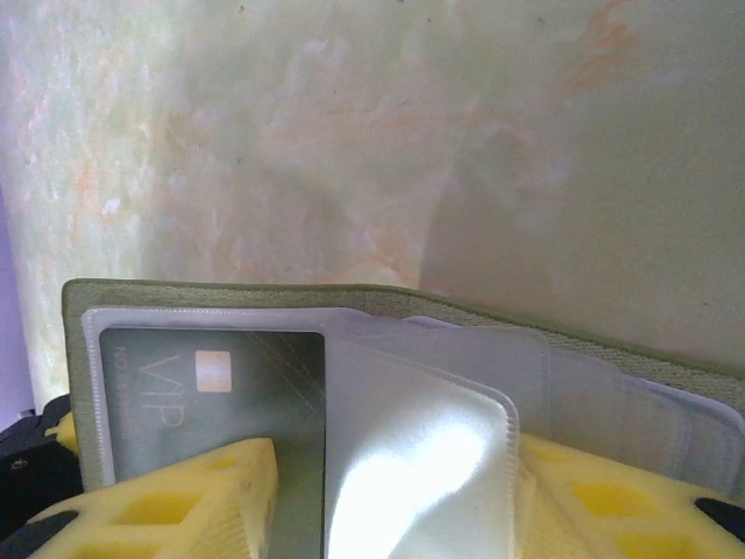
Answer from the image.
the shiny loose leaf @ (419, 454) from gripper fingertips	0.008 meters
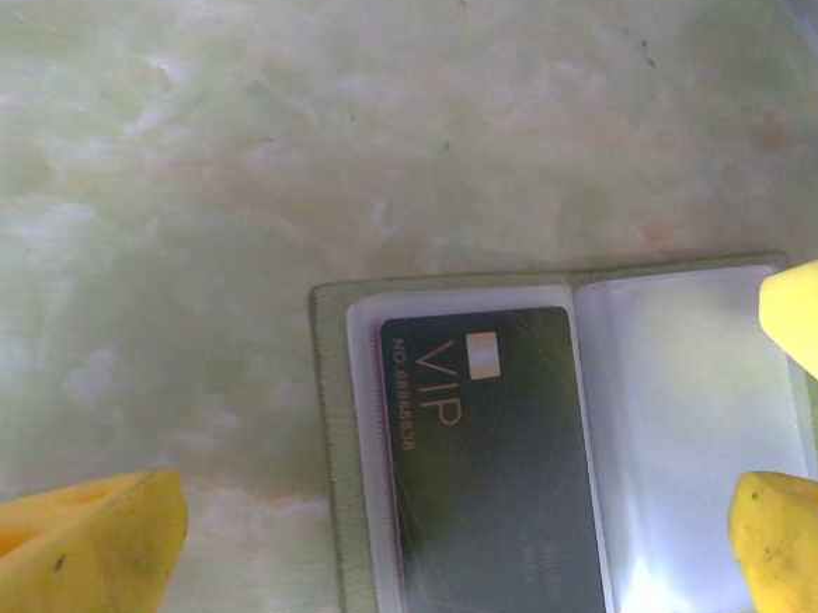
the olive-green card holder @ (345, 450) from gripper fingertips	0.061 meters
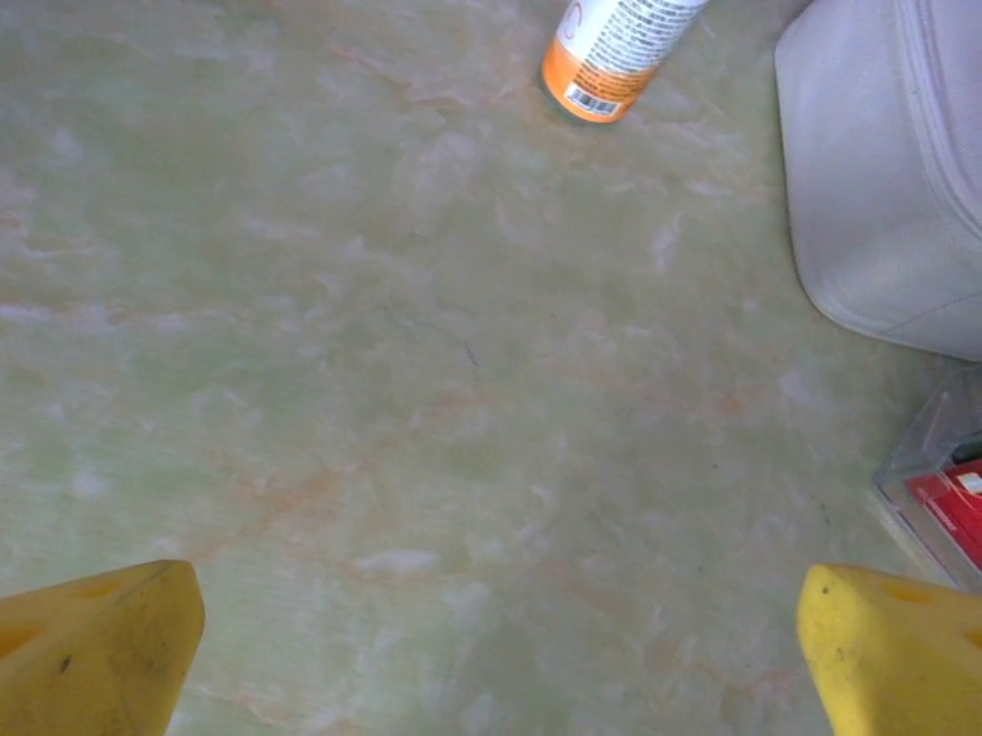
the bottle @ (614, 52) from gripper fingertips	0.255 meters
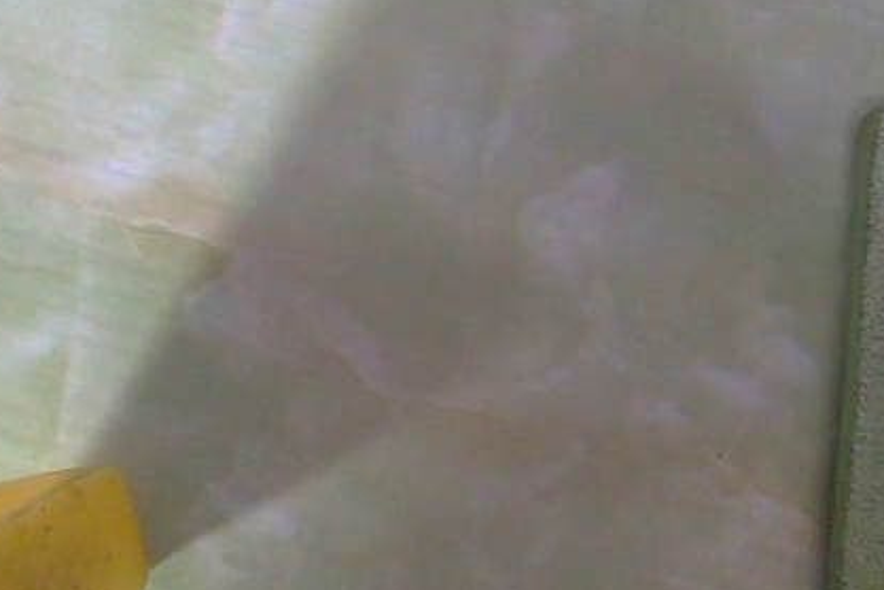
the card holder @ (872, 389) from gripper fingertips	0.047 meters
